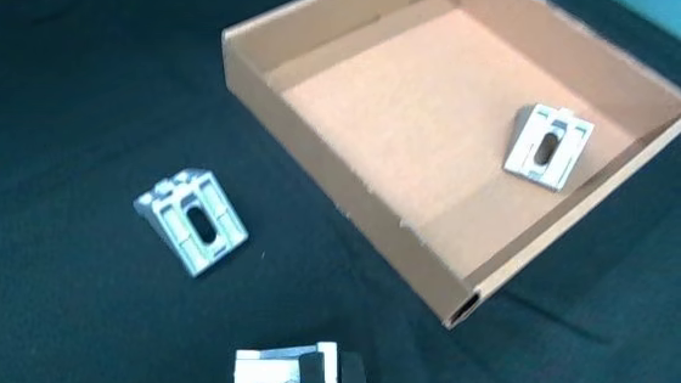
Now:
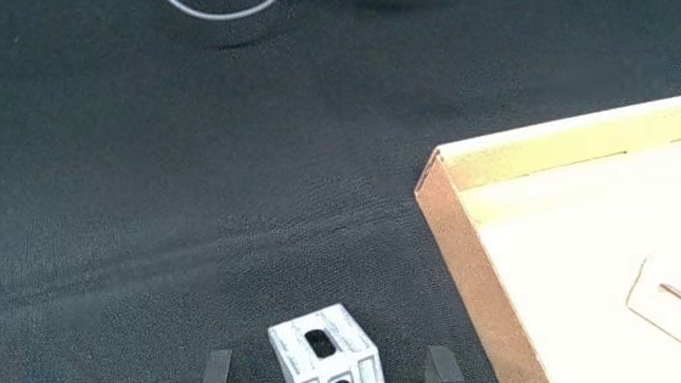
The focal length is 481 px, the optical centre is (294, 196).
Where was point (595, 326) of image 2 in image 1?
[379, 133]
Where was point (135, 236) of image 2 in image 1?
[2, 175]
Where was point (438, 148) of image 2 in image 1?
[223, 34]
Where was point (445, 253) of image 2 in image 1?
[258, 115]
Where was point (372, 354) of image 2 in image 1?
[208, 178]
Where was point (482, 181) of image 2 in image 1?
[275, 62]
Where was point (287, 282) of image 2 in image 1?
[142, 171]
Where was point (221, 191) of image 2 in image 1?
[69, 124]
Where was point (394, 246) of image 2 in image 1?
[220, 123]
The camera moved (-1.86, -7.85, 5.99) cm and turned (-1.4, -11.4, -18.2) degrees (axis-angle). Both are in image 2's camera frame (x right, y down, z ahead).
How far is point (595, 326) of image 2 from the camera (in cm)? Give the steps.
Match in image 1: (379, 133)
Lens distortion: small
With the camera's turn undone = (379, 133) rotated by (1.4, 11.4, 18.2) degrees = (500, 164)
Parallax in y = 164 - 326 = -162 px
Pixels from centre = 164 - 196 = -32 px
Depth = (focal length · move down - pixels from centre · move ahead) / parallax = (481 · (-7.85) - (-32) · 5.99) / (-162) = (-3775.85 - (-191.68)) / (-162) = -3584.17 / (-162) = 22.1 cm
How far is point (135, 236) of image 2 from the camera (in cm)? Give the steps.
Match in image 1: (2, 175)
Lens distortion: small
With the camera's turn undone = (2, 175) rotated by (1.4, 11.4, 18.2) degrees = (139, 98)
Parallax in y = 98 - 236 = -138 px
Pixels from centre = 98 - 196 = -98 px
Depth = (focal length · move down - pixels from centre · move ahead) / parallax = (481 · (-7.85) - (-98) · 5.99) / (-138) = (-3775.85 - (-587.02)) / (-138) = -3188.83 / (-138) = 23.1 cm
